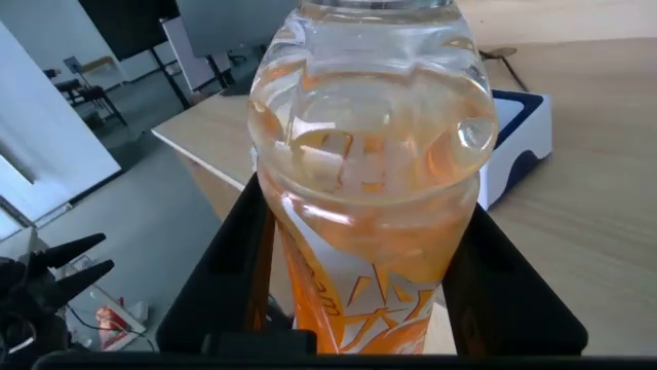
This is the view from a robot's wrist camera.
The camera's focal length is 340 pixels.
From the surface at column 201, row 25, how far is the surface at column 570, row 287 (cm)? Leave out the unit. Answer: 121.0
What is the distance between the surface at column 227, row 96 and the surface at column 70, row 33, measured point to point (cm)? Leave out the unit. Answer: 425.9
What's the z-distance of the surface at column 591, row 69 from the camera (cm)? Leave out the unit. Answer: 45.2
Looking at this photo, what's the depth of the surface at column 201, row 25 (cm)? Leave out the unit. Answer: 111.3
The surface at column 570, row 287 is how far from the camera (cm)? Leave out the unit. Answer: 24.8
